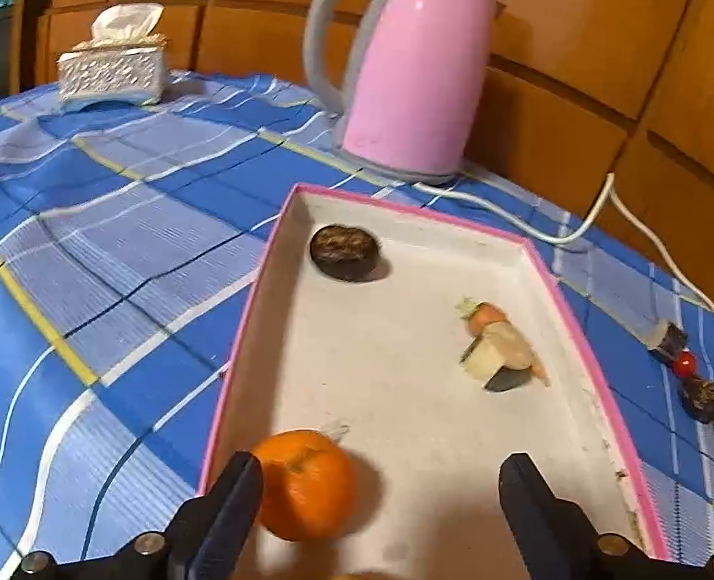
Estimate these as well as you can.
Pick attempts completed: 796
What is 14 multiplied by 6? 14 multiplied by 6 is 84.
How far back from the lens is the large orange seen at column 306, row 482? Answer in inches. 4.6
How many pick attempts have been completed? So far, 796 pick attempts have been completed.
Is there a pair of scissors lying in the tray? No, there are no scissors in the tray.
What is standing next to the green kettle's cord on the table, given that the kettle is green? The kettle is pink, not green.
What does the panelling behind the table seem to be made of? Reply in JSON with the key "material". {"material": "wood"}
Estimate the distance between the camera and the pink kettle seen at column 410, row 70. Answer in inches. 13.9
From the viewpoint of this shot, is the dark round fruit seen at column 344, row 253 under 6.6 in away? no
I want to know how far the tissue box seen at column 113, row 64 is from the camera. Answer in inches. 18.0
